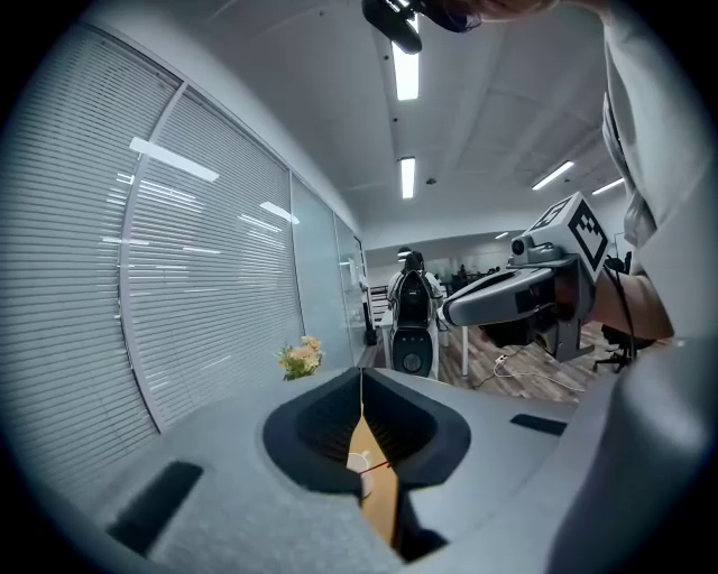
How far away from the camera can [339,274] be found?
2280 millimetres

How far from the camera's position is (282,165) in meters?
1.215

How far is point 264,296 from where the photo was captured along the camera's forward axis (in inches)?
37.06

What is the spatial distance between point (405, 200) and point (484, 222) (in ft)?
6.631

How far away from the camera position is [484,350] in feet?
6.641

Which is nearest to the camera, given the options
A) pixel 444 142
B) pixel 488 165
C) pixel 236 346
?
pixel 236 346

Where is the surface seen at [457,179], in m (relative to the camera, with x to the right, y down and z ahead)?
(2.303, -2.480, 3.261)

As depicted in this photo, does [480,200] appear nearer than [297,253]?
No

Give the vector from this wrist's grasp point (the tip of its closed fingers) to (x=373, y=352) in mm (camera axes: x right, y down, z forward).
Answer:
(242, 1119, 2721)

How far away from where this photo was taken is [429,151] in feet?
8.248

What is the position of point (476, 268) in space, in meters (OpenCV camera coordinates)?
(3.266, -0.476, 4.150)

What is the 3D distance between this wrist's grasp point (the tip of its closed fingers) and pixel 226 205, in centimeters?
104.1

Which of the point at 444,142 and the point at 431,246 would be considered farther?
the point at 431,246

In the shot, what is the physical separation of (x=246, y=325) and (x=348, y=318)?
165.8 centimetres

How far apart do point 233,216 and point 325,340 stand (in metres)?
1.295

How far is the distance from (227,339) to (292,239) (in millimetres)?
913

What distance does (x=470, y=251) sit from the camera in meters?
4.269

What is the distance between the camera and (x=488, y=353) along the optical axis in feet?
6.232

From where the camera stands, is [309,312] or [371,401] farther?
[309,312]

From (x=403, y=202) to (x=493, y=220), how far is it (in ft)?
7.571

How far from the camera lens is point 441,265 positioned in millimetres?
4403

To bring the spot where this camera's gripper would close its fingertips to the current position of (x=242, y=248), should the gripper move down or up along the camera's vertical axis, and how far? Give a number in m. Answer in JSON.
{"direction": "up", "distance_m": 0.259}

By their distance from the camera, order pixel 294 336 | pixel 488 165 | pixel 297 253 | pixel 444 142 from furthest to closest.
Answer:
pixel 488 165, pixel 444 142, pixel 297 253, pixel 294 336

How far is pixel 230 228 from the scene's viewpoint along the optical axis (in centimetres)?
74.0

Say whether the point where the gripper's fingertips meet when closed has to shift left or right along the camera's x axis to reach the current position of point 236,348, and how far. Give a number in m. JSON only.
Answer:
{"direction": "left", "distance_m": 0.598}

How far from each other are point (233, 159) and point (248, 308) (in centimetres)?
89.7

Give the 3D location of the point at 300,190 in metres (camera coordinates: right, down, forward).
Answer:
(-0.578, -0.947, 1.496)
